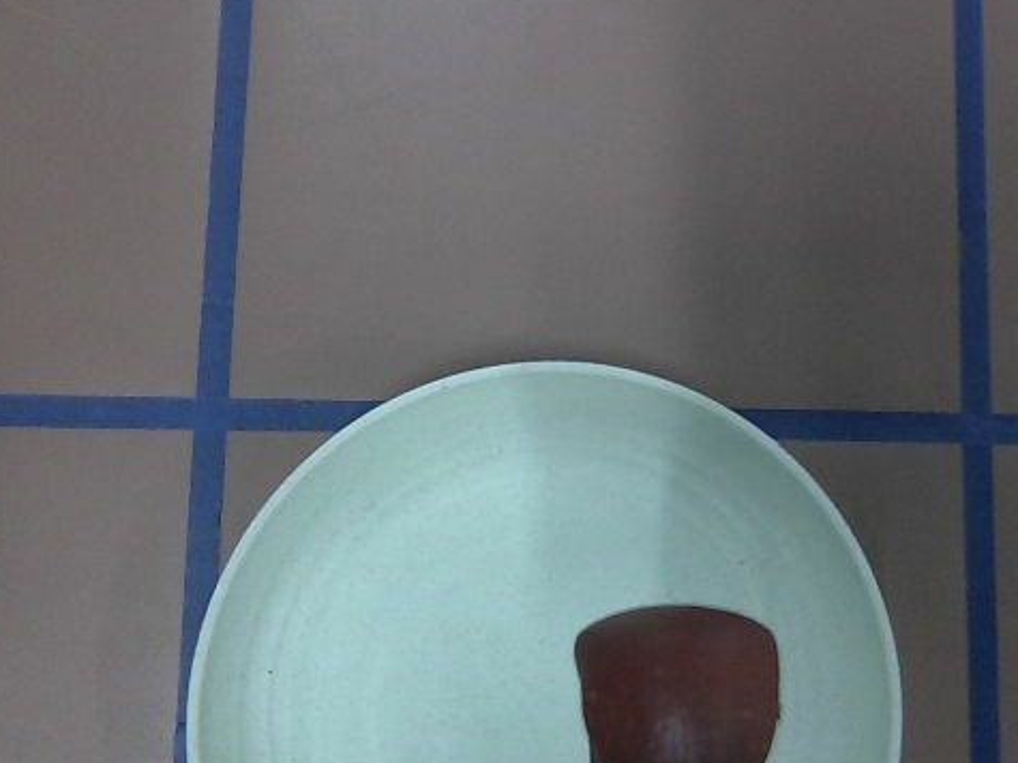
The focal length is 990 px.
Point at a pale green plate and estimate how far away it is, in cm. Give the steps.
Position in the image: (386, 729)
Edge pixels: (190, 687), (871, 574)
Size in pixels = sqrt((871 - 190)**2 + (687 - 574)**2) = 690 px
True size ~ 19.2 cm
Depth = focal length * true size / size in pixels = 990 * 19.2 / 690 = 27.5 cm
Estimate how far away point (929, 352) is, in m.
0.320
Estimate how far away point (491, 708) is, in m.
0.297
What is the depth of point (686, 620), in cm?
14.7
